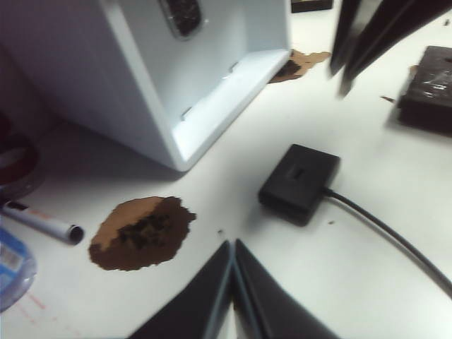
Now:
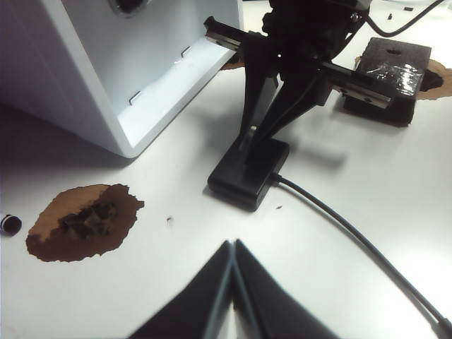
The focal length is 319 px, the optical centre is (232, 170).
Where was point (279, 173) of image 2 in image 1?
[330, 187]
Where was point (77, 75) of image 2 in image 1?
[138, 96]
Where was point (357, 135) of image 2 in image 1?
[415, 148]
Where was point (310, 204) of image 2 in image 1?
[364, 220]
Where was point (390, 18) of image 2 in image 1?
[446, 23]
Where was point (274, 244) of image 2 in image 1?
[327, 260]
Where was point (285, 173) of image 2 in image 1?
[337, 187]
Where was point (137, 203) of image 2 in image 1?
[189, 215]
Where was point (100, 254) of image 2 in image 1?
[156, 264]
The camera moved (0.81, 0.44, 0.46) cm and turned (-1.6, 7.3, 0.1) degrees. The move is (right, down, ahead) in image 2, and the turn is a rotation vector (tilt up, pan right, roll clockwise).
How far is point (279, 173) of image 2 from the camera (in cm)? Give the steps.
Same point in image 1: (330, 187)
Lens distortion: small
Without the rotation = (330, 187) rotated by (1.6, -7.3, -0.1) degrees = (287, 178)
Shift in x = 287 - 279 = 8 px, too small to triangulate
Estimated depth ≈ 30.3 cm
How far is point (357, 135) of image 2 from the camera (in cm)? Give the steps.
Same point in image 1: (415, 148)
Lens distortion: small
Without the rotation = (415, 148) rotated by (1.6, -7.3, -0.1) degrees = (365, 140)
Shift in x = 365 - 357 = 8 px, too small to triangulate
Estimated depth ≈ 32.3 cm
